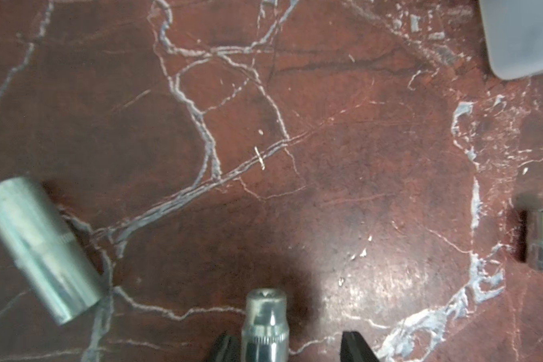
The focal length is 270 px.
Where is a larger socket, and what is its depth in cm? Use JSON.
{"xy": [38, 248], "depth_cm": 8.9}
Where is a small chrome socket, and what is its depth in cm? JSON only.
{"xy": [264, 330], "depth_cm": 9.9}
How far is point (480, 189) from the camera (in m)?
0.127
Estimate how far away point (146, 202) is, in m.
0.107
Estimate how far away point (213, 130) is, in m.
0.110
